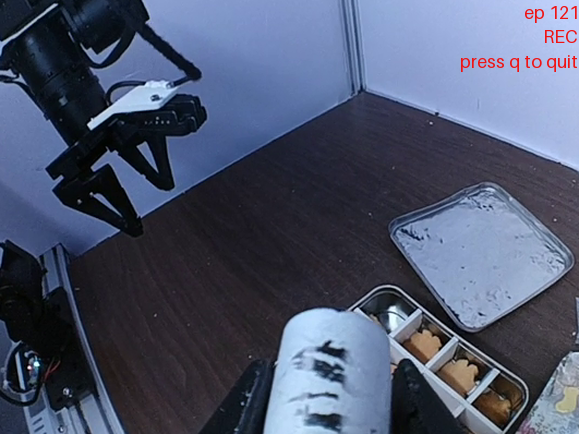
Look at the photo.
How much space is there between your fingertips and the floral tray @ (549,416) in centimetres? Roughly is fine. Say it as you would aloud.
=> Thirty-one centimetres.
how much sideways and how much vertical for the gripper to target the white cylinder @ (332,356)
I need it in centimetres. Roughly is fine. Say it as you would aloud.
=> Zero centimetres left; three centimetres up.
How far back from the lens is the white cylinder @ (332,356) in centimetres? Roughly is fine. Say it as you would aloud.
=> Six centimetres.
